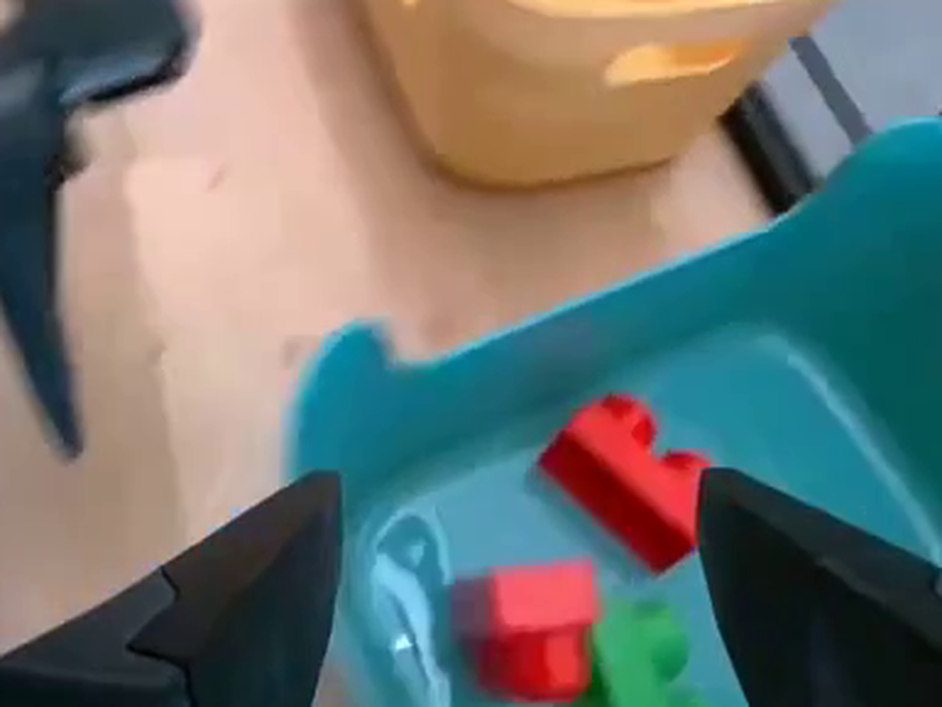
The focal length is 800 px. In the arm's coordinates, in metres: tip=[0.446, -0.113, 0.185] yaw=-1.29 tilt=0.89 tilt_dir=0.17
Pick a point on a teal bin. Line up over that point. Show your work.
Teal bin: at (830, 338)
Spot straight below the gripper: (394, 686)
Gap right in the image ≈ 0.186 m
Gap up in the image ≈ 0.145 m
Image right, in the arm's axes = (cos(yaw), sin(yaw)) = (cos(-1.29), sin(-1.29)) = (0.277, -0.961)
Image up, in the arm's axes = (-sin(yaw), cos(yaw)) = (0.961, 0.277)
Move = gap right · image right + gap up · image up = 0.186 · (0.277, -0.961) + 0.145 · (0.961, 0.277) = (0.191, -0.139) m
Target = tip + move = (0.446, -0.113) + (0.191, -0.139) = (0.637, -0.252) m
Length of the move = √(0.191² + (-0.139)²) = 0.236 m
Already lined up (within 0.02 m)? 0.236 ≥ 0.02, so no
